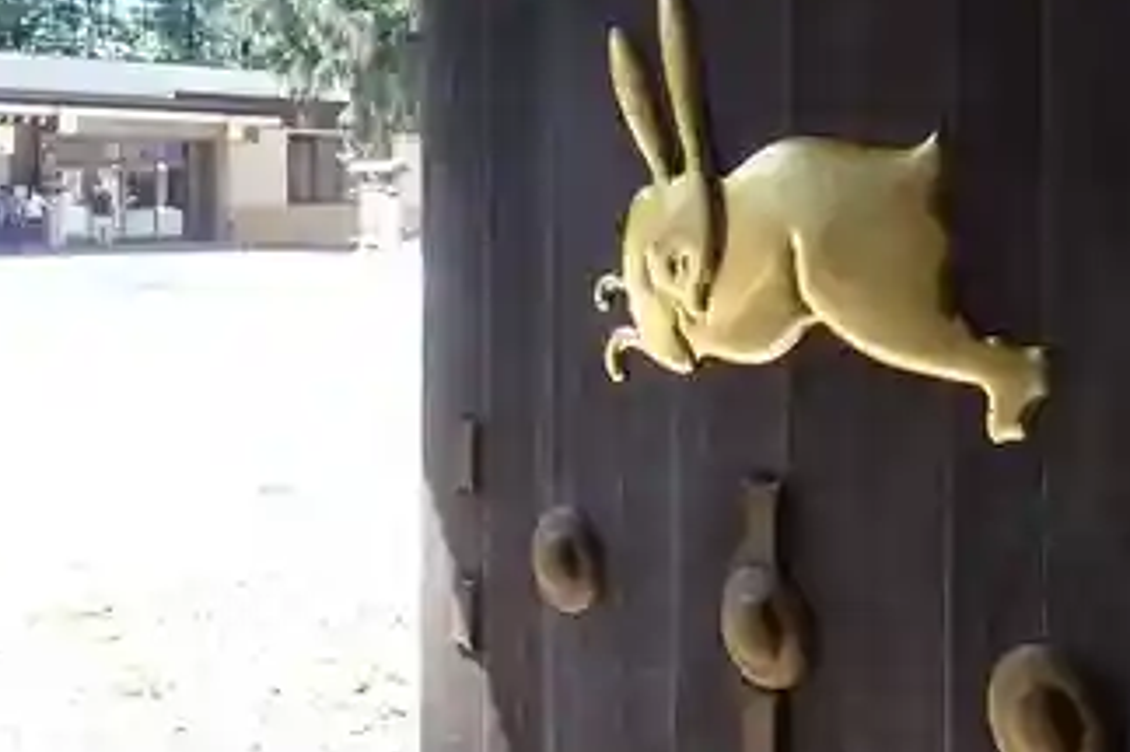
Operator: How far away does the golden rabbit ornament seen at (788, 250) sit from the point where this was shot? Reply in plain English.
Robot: It's roughly 5.9 ft from the lens.
